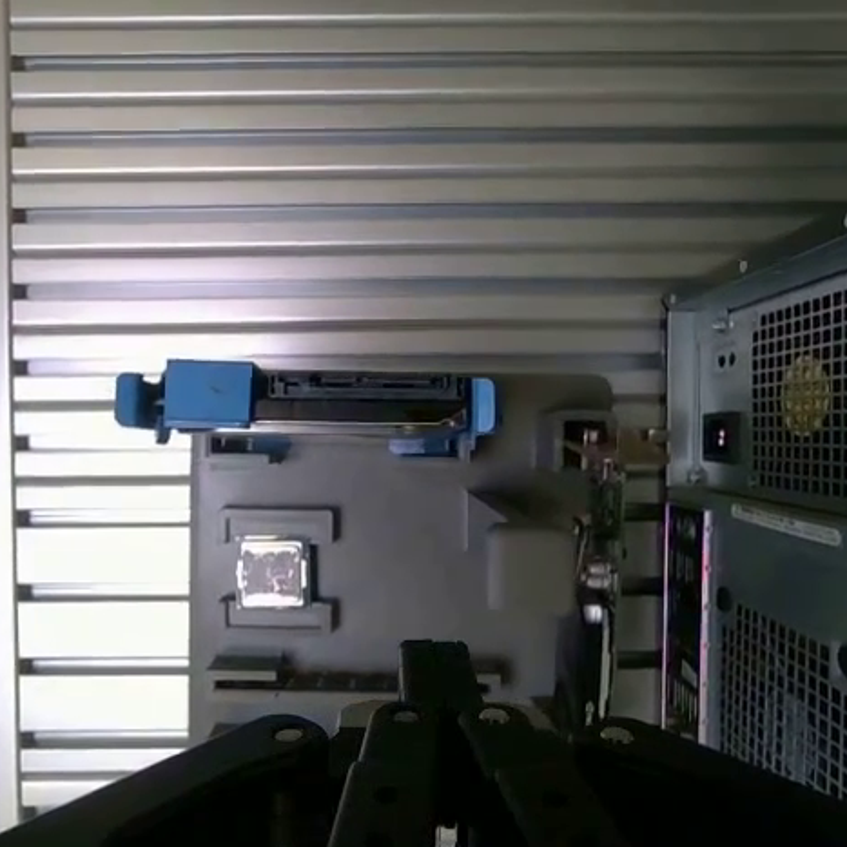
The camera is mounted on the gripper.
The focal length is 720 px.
To pick up the small square silver processor chip at pixel x=271, y=563, how wide is it across, in centimeters? -> 3.4 centimeters or so.
